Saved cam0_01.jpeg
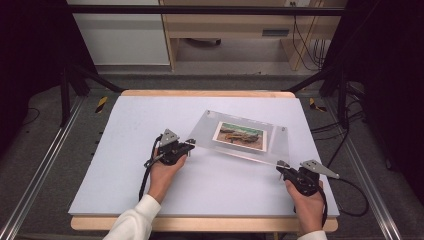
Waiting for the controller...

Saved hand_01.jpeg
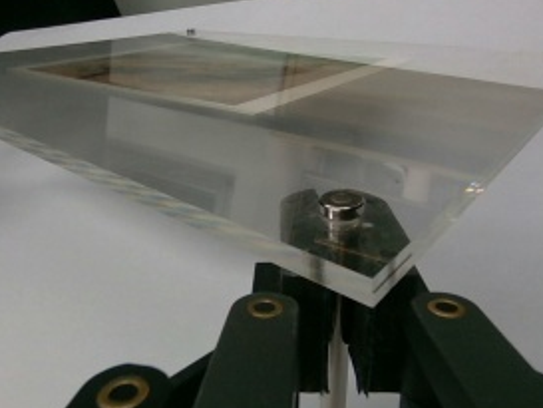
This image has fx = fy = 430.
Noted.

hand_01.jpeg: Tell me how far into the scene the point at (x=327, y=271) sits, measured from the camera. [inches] Roughly 2.8 inches.
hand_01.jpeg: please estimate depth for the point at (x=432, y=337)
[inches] Roughly 2.5 inches.
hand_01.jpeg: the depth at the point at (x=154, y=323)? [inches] Roughly 7.1 inches.
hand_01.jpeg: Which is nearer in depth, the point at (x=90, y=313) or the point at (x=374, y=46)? The point at (x=90, y=313).
